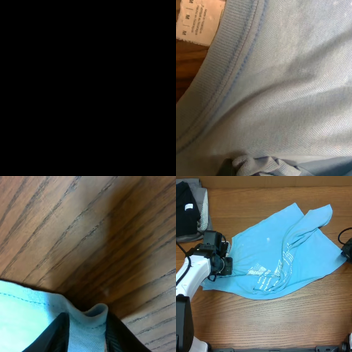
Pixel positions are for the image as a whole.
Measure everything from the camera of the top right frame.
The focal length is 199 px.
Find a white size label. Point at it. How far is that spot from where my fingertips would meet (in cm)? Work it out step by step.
Where the fingertips would meet: at (237, 169), depth ≈ 9.5 cm
White size label: at (198, 18), depth ≈ 11.1 cm
Ahead = object depth - fingertip depth = 11.1 - 9.5 = 1.6 cm
Right of the fingertips ≈ -2.2 cm
Down from the fingertips ≈ -8.0 cm
Total distance = √(ahead² + right² + down²) = √(1.6² + (-2.2)² + (-8.0)²) = 8.4 cm
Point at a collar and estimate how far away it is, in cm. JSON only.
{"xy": [208, 80], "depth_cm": 11.6}
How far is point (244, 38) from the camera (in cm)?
11.4
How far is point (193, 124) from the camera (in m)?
0.119
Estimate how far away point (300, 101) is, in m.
0.125
